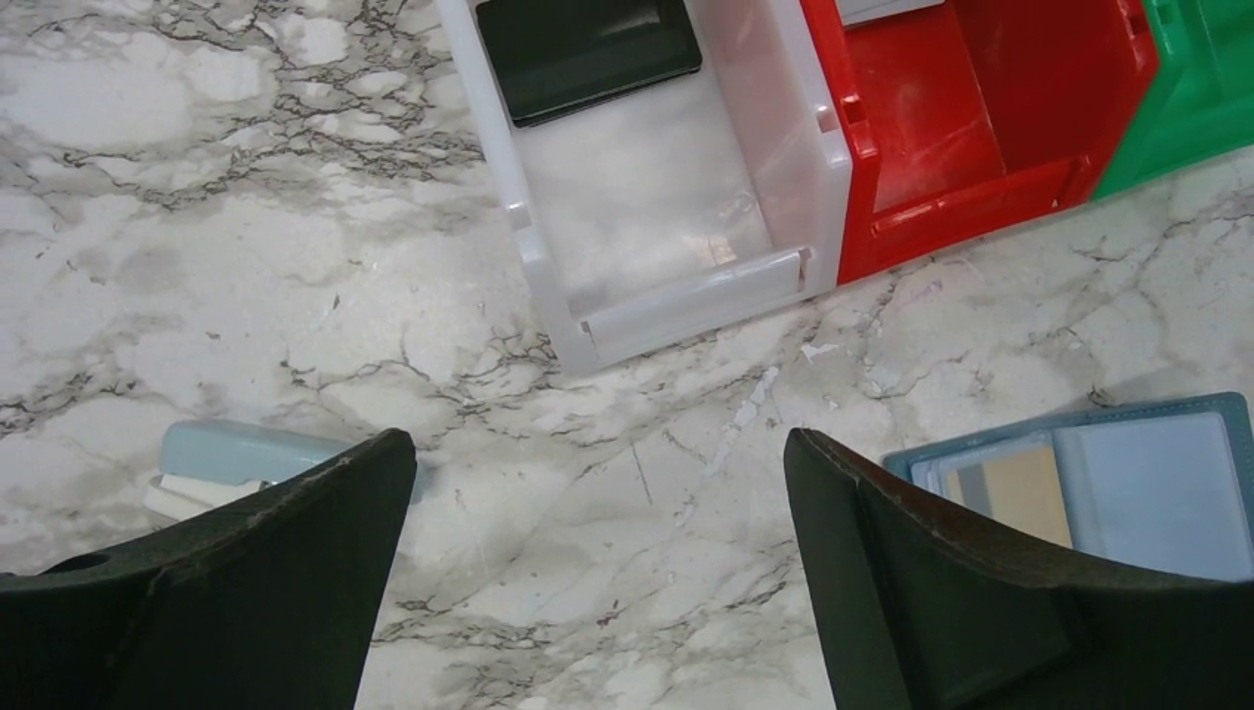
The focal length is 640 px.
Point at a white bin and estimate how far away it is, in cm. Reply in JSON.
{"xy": [672, 191], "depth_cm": 29.6}
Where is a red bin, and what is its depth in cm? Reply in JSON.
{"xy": [990, 89], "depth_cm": 29.8}
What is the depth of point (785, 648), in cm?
30.1
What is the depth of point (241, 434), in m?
0.26
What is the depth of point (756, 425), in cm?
29.9
